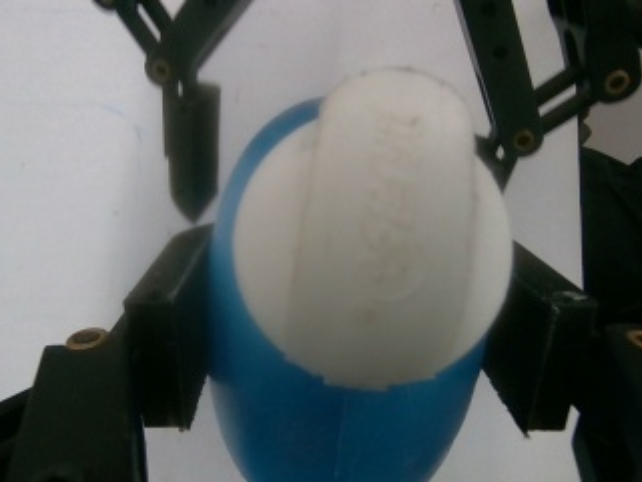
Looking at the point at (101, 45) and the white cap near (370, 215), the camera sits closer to the white cap near (370, 215).
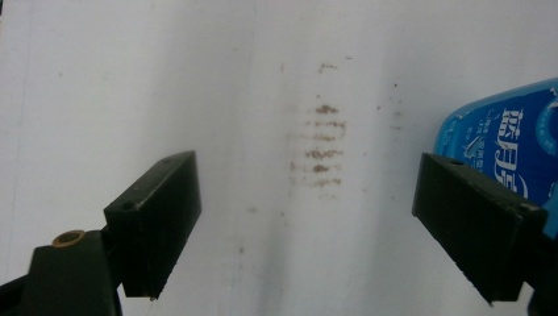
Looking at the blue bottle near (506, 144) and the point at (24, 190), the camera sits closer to the blue bottle near (506, 144).
